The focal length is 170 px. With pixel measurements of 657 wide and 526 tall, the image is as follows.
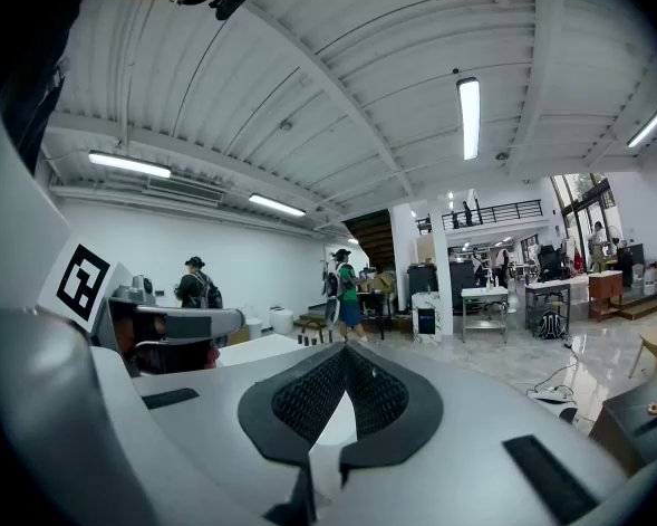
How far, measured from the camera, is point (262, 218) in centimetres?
385.2

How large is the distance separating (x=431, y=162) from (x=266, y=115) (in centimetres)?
230.5

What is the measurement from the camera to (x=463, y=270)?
2.570m

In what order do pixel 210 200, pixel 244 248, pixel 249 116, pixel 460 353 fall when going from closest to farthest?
pixel 249 116, pixel 460 353, pixel 210 200, pixel 244 248

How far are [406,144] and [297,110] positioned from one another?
147.4 cm

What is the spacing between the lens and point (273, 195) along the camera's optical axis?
3263 mm

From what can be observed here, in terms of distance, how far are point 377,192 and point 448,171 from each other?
1.467 meters

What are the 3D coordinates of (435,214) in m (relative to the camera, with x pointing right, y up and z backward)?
(1.974, 0.899, -2.683)

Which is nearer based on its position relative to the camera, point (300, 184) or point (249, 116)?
point (249, 116)

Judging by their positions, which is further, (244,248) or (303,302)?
(303,302)

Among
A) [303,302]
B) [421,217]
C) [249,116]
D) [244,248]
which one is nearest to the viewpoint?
[249,116]

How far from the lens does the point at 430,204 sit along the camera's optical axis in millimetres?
2749

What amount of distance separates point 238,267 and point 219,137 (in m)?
2.607

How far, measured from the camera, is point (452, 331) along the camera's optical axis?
2.362 m

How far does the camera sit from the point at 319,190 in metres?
3.187

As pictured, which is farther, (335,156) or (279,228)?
(279,228)

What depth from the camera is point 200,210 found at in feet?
8.693

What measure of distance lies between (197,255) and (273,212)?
200.8cm

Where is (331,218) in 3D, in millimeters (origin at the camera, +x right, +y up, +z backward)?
(83, 1226, -4518)

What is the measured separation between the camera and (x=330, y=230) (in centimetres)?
502.5

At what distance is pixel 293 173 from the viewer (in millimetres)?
2584

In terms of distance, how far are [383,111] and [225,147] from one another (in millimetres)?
1986

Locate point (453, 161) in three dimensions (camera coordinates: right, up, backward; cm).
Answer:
(198.3, 166.2, -202.4)
